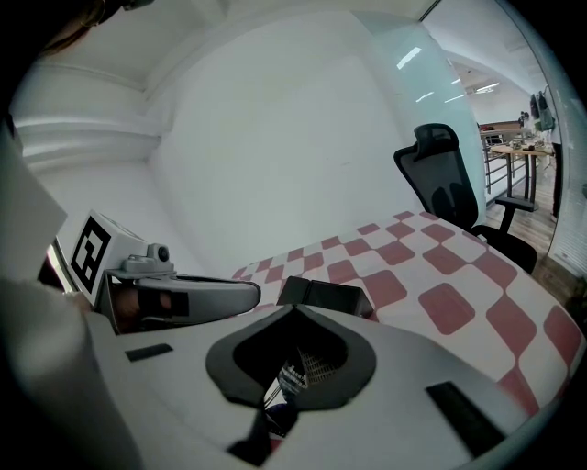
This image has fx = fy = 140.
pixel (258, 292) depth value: 11.6 centimeters.
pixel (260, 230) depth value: 111.5 centimeters.
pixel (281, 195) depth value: 100.1 centimeters.
